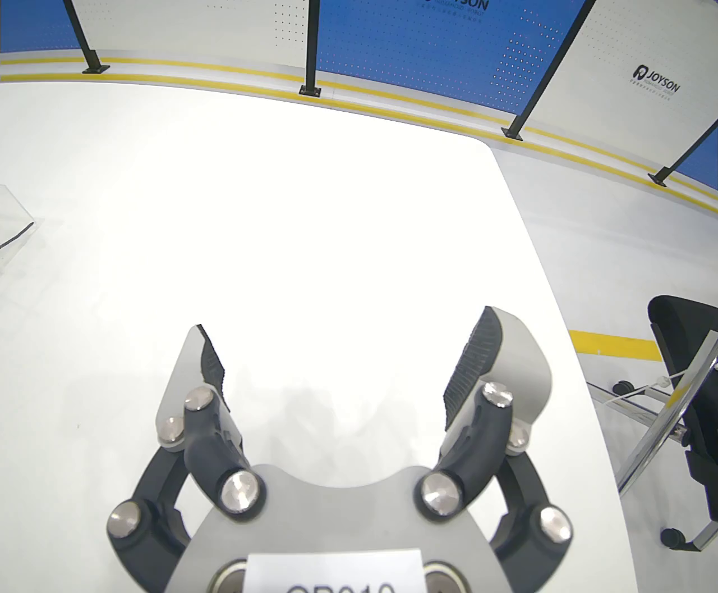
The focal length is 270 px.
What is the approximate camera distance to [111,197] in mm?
264

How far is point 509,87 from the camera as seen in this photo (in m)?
1.679

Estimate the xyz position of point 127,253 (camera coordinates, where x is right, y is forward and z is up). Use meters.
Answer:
(-0.202, 0.233, 0.037)

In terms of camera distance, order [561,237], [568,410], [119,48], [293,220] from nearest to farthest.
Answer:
[568,410]
[293,220]
[561,237]
[119,48]

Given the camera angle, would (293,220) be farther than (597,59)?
No

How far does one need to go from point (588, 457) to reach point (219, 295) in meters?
0.326

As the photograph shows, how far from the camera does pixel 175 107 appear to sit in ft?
1.223

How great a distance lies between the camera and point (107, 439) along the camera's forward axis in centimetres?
16.1

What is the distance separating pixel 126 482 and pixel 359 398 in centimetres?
15.1

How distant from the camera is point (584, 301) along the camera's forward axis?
1.176 metres

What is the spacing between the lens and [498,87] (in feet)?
5.536

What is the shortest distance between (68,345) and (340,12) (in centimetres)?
206.3

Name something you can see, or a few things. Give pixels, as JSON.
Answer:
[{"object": "black chair", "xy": [684, 348]}, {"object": "tray", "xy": [12, 201]}]

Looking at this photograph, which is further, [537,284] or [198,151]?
[198,151]

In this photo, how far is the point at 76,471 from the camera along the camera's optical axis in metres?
0.148

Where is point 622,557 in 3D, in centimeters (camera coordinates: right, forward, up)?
(19.7, 16.7, -19.0)

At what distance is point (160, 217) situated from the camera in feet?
0.852

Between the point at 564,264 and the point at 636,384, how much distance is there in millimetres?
594
